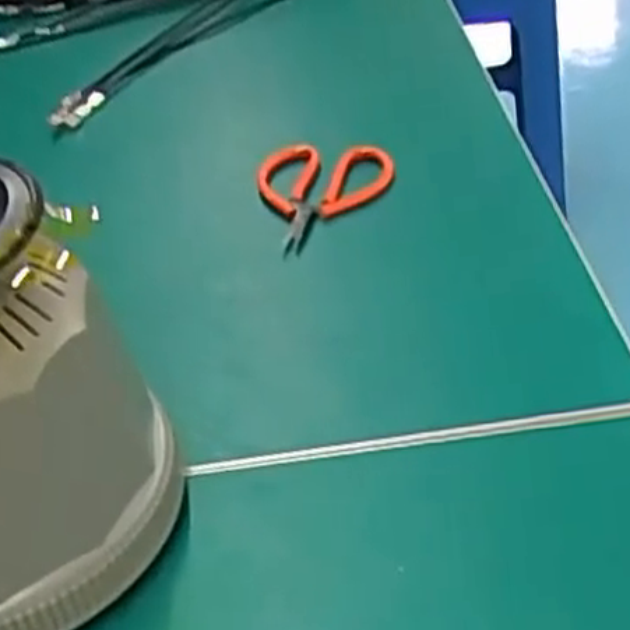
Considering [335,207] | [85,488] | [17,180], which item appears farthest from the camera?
[335,207]

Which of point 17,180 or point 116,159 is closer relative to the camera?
point 17,180

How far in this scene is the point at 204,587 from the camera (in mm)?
403

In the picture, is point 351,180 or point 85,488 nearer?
point 85,488

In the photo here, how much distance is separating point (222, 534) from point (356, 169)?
0.306m

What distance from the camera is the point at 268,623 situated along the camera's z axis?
1.276 ft

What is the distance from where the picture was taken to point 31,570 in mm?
469

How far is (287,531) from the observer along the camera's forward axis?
16.51 inches

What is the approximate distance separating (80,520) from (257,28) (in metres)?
0.557

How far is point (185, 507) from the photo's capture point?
0.441 meters

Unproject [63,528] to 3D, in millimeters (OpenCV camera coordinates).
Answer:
(-114, 97, 470)

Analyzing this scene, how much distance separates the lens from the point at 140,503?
0.396 metres

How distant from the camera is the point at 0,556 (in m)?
0.463

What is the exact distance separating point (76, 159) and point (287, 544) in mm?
439

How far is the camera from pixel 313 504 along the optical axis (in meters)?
0.431

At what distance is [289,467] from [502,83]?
1.879 meters

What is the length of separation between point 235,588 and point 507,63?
1851mm

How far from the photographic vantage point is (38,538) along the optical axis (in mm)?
466

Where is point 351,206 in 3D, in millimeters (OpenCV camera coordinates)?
(22, -64, 630)

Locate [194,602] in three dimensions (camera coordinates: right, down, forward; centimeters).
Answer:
(-4.7, 11.1, 39.7)

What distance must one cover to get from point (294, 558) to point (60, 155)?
17.61 inches

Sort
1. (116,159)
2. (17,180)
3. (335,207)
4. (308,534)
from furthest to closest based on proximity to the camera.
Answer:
(116,159) > (335,207) > (308,534) > (17,180)

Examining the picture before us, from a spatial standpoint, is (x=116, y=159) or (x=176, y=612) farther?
(x=116, y=159)
